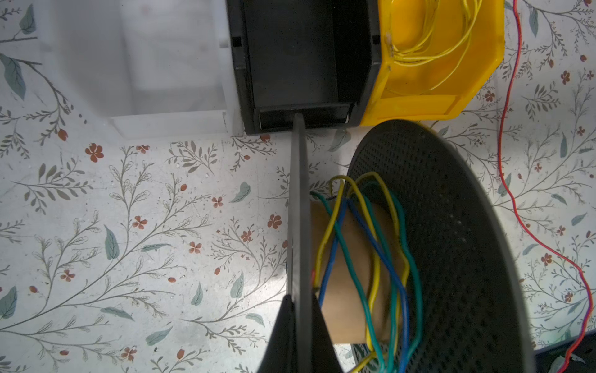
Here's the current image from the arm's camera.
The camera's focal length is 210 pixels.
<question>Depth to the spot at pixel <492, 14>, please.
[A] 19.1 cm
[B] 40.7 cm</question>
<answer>A</answer>
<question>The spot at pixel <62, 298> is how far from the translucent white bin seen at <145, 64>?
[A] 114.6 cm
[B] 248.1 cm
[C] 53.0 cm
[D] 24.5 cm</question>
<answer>D</answer>
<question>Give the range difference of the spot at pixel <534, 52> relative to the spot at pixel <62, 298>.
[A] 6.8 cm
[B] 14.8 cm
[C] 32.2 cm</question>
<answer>A</answer>
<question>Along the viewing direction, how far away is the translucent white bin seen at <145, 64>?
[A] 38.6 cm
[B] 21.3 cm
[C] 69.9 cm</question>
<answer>B</answer>
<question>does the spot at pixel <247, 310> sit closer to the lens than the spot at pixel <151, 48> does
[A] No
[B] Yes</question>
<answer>A</answer>
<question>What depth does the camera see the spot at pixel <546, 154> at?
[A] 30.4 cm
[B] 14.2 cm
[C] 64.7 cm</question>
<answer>A</answer>
